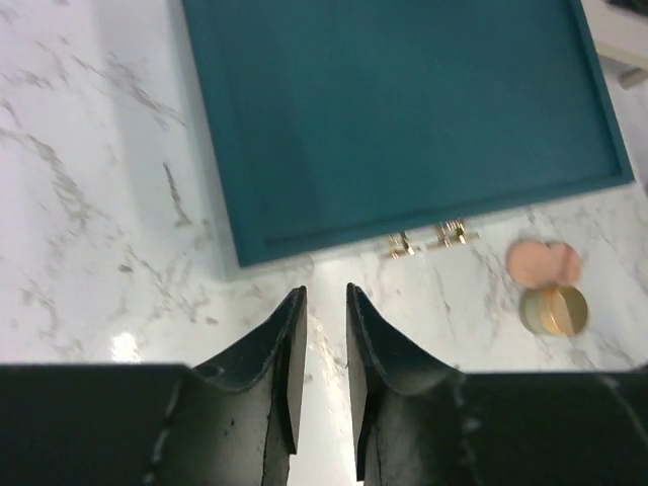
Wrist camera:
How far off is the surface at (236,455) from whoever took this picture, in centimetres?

5.4 centimetres

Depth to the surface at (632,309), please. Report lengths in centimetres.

52.9 centimetres

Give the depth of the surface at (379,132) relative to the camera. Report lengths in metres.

0.253 metres

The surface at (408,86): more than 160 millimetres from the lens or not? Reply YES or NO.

YES

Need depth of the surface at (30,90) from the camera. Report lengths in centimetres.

33.6 centimetres

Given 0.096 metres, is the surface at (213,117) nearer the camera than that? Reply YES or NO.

NO

